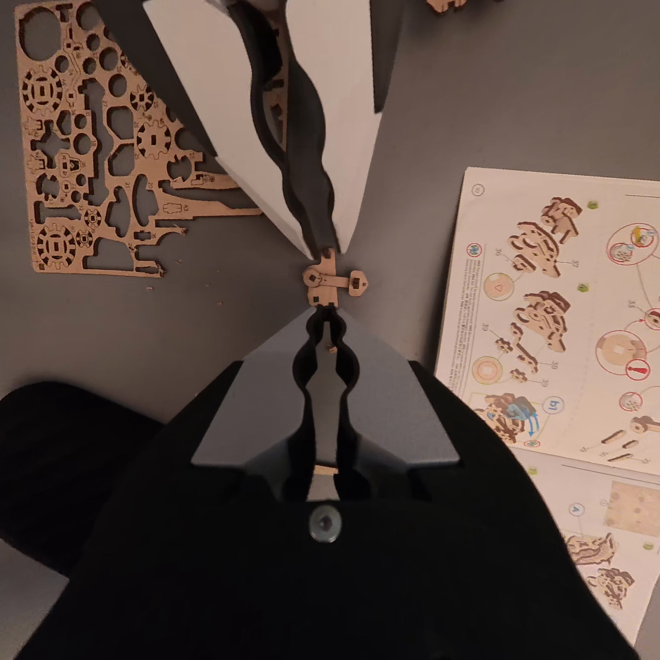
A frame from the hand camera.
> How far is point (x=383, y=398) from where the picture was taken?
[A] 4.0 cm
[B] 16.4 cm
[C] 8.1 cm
[C]
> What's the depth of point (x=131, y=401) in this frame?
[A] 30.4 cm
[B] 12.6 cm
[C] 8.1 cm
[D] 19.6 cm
[D]
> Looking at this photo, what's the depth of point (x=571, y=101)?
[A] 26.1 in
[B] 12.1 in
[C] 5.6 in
[C]
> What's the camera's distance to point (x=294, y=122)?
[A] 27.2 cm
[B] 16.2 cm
[B]
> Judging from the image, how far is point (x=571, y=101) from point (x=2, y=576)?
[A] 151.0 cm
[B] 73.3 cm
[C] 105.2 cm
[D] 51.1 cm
[D]
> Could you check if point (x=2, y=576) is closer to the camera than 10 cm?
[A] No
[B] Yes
[A]
